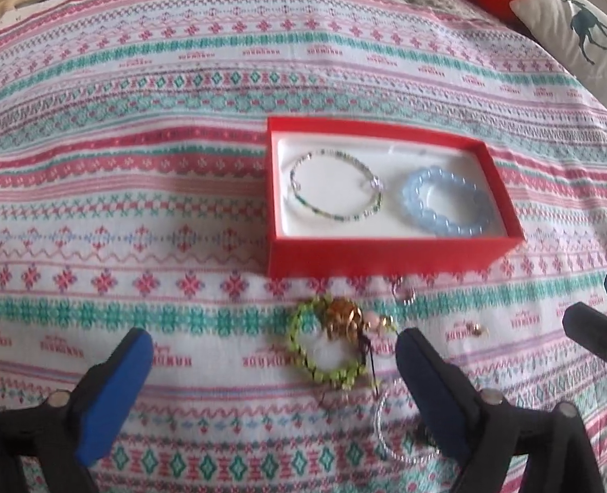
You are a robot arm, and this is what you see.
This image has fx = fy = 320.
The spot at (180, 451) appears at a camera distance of 5.7 inches.
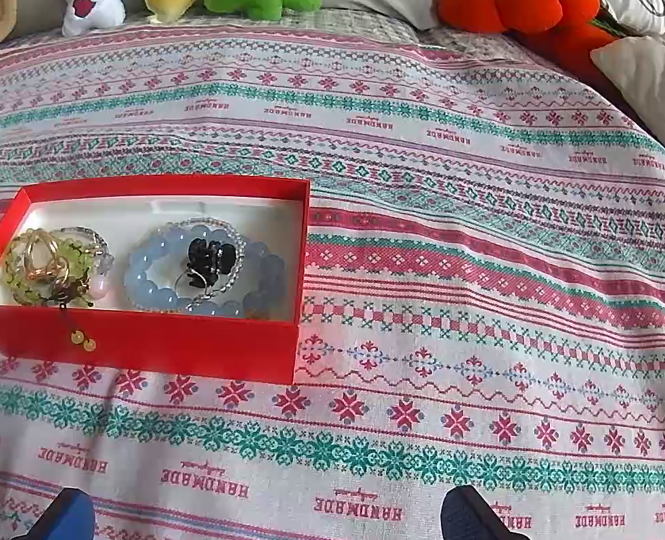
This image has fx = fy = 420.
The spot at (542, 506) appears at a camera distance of 6.7 inches.
